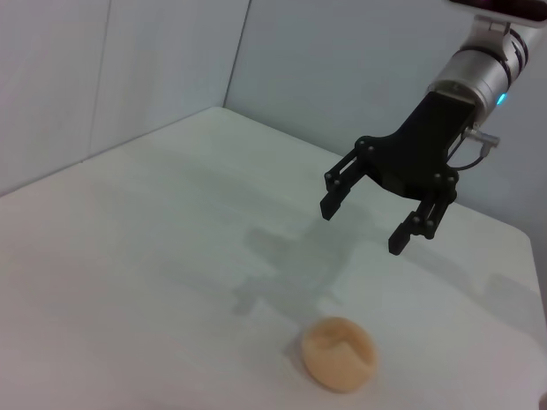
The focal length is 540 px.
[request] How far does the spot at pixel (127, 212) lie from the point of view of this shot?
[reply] 59.3 cm
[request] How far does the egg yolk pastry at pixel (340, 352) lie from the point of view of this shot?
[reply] 47.7 cm
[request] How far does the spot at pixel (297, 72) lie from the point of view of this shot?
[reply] 92.4 cm
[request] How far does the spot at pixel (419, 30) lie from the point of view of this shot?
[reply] 82.4 cm
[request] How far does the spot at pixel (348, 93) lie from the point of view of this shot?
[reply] 90.3 cm
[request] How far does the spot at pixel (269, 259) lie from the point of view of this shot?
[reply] 59.4 cm
